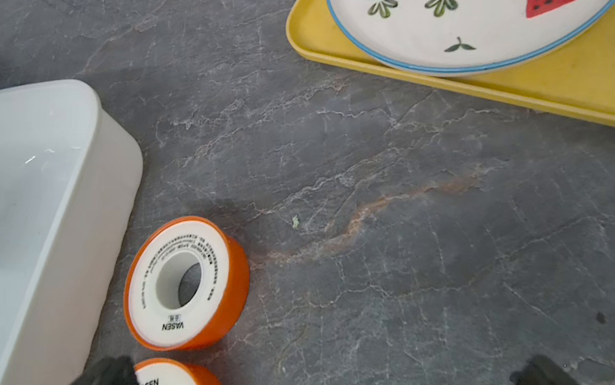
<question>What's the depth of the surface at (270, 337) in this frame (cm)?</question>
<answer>24.5 centimeters</answer>
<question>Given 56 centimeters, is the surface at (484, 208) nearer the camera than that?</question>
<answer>Yes</answer>
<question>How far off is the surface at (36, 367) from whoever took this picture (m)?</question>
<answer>0.236 meters</answer>
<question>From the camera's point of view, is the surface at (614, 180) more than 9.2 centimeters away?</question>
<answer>Yes</answer>
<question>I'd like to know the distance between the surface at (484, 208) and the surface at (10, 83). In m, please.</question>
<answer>0.484 meters</answer>
